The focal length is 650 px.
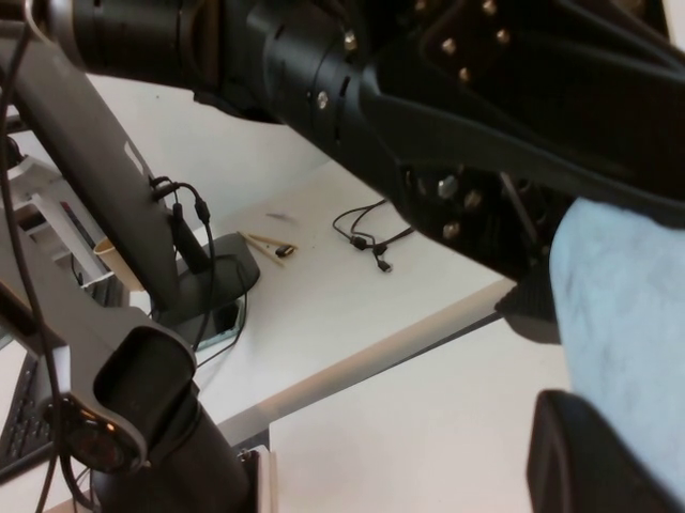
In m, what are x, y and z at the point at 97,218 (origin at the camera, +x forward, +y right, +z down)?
(0.630, -0.234, -0.050)

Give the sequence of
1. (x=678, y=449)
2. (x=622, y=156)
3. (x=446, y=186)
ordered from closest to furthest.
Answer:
1. (x=678, y=449)
2. (x=622, y=156)
3. (x=446, y=186)

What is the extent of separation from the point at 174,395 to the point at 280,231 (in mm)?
569

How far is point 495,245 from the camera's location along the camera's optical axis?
210mm

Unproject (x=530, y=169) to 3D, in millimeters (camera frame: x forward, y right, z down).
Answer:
(130, 38, -20)

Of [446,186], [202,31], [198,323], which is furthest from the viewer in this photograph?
[198,323]

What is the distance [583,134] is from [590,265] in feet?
0.085

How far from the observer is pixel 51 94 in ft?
2.021

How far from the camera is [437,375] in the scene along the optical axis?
582mm

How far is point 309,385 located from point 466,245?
478 mm

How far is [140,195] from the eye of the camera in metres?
0.794

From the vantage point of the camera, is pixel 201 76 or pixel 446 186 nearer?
pixel 446 186

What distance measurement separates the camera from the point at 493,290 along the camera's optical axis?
66.5 centimetres

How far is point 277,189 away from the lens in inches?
50.30

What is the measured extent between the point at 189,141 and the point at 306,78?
40.89 inches

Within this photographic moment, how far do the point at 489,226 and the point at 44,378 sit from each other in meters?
0.346

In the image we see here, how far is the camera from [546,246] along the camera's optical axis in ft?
0.657

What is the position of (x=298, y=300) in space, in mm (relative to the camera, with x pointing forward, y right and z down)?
(806, -53, 38)

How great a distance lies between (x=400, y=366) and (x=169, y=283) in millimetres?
269

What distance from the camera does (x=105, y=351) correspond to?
0.460 meters

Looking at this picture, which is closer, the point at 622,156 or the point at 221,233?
the point at 622,156

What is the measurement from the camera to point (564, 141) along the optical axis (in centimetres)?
12.5

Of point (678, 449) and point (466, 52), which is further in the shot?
point (466, 52)
